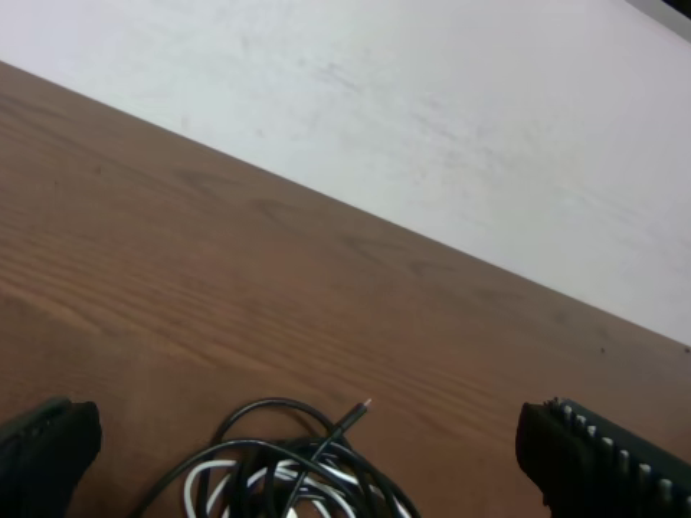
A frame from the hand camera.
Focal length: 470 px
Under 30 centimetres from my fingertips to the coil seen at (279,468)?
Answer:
Yes.
